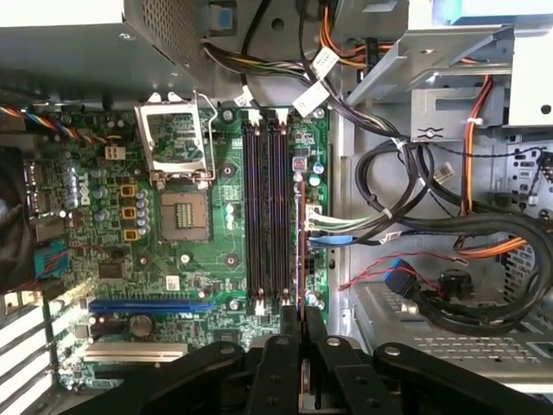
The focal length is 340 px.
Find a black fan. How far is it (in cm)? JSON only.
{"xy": [15, 235], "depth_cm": 22.6}
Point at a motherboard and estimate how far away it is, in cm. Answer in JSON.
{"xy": [174, 264], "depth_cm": 28.8}
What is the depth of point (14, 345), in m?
0.263
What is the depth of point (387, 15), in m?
0.212
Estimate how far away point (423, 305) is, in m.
0.227
